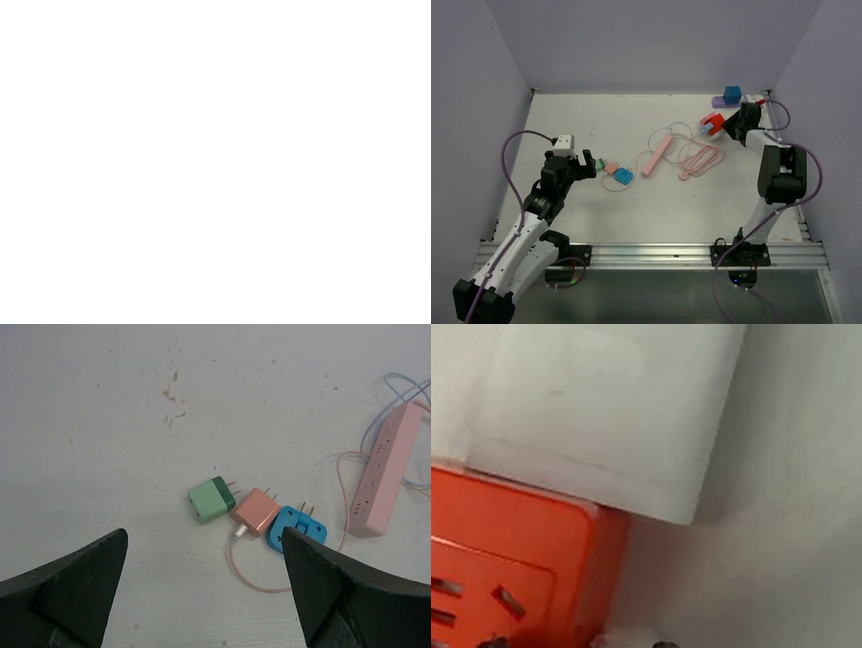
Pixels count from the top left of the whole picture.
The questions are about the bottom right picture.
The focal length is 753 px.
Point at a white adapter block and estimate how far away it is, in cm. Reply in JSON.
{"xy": [609, 387], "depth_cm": 15.1}
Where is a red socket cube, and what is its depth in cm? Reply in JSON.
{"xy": [464, 601], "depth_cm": 14.6}
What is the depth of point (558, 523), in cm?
14.2
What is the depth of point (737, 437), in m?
0.191
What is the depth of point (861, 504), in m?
0.177
